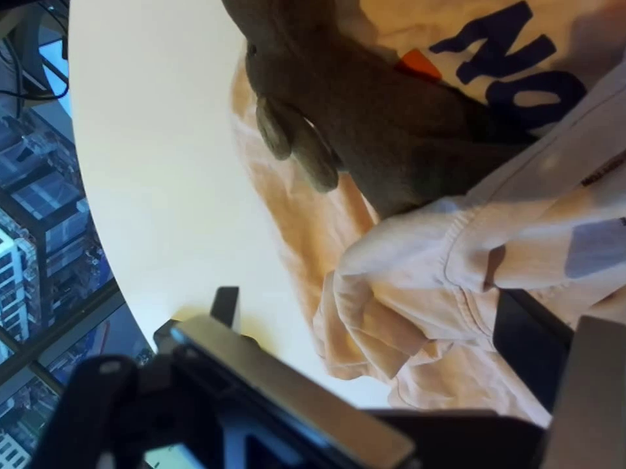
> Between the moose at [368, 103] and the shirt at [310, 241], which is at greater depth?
The shirt
